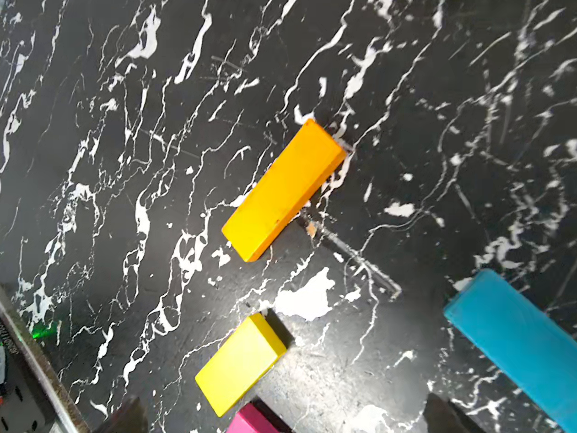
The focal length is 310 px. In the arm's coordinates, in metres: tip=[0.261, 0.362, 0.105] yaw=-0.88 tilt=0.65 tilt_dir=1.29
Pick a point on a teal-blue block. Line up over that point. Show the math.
Teal-blue block: pixel (565, 376)
Spot straight below the gripper: (353, 340)
Error right in the picture ≈ 0.094 m
Error up in the picture ≈ -0.001 m
Picture right, in the arm's axes = (cos(yaw), sin(yaw)) = (cos(-0.88), sin(-0.88)) = (0.637, -0.771)
Picture up, in the arm's axes = (-sin(yaw), cos(yaw)) = (0.771, 0.637)
Move = error right * picture right + error up * picture up = 0.094 * (0.637, -0.771) + (-0.001) * (0.771, 0.637) = (0.059, -0.073) m
Target = tip + move = (0.261, 0.362) + (0.059, -0.073) = (0.320, 0.289) m
Length of the move = sqrt(0.059^2 + (-0.073)^2) = 0.094 m
Lined up already (within 0.02 m)? 0.094 >= 0.02, so no
